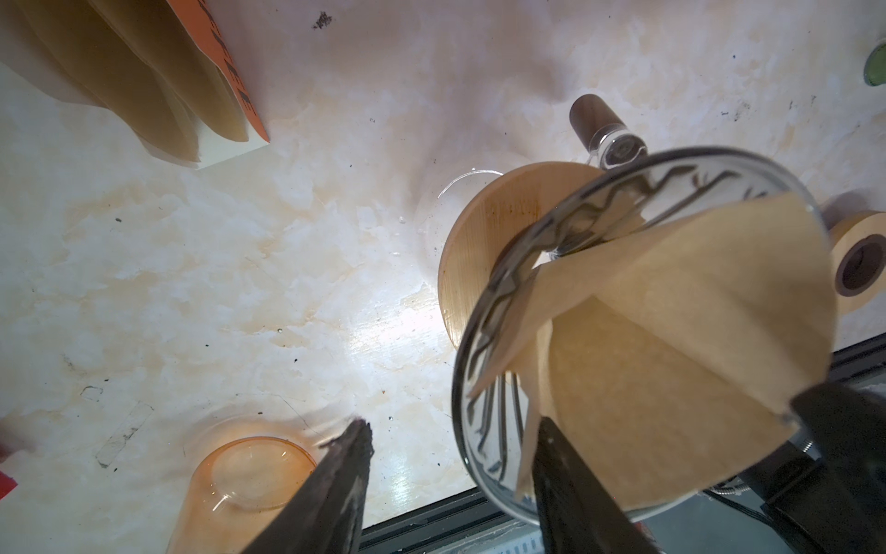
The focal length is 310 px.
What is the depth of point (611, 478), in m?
0.10
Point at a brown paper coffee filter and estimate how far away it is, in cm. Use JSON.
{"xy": [93, 54], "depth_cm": 12.6}
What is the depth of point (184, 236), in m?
0.21
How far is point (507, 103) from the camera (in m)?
0.23
